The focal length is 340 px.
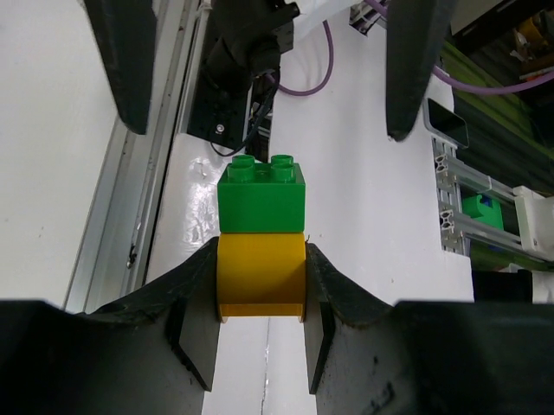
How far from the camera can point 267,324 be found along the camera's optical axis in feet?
1.334

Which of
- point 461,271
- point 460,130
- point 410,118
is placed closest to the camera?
point 410,118

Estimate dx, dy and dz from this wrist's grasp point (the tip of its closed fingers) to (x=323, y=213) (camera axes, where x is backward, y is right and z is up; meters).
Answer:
(-0.350, 0.074, 0.013)

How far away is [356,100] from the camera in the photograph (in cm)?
60.7

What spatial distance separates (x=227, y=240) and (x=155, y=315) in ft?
0.201

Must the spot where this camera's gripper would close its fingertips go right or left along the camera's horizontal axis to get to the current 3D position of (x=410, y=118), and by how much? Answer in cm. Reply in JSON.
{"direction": "right", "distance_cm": 4.9}

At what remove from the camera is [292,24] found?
331 mm

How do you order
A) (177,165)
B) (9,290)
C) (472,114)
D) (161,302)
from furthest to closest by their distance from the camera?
1. (472,114)
2. (177,165)
3. (9,290)
4. (161,302)

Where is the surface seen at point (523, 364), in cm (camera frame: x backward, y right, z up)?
(-3.0, 2.2, -1.4)

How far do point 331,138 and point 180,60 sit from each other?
0.253m

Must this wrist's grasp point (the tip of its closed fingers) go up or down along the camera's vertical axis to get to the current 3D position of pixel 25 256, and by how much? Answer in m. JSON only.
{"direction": "down", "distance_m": 0.024}

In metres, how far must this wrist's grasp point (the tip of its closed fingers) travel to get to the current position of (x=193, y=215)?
0.251

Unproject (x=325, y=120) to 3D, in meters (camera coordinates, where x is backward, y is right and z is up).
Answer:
(-0.551, 0.079, 0.146)

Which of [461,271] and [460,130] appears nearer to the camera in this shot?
[461,271]

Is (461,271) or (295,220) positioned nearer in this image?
(295,220)

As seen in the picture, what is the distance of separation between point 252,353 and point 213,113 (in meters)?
0.293

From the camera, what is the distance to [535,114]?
3.783 meters

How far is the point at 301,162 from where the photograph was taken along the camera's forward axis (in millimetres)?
502

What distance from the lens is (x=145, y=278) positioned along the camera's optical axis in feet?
1.155

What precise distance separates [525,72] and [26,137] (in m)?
5.080

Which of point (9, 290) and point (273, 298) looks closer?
point (273, 298)

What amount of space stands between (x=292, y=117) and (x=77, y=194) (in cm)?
31.2

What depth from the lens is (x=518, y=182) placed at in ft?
10.247

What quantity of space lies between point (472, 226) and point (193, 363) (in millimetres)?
715

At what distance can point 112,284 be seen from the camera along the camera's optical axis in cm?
33.6

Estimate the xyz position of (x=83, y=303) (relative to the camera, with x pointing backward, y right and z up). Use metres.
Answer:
(-0.317, -0.182, -0.087)

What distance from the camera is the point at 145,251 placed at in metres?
0.362
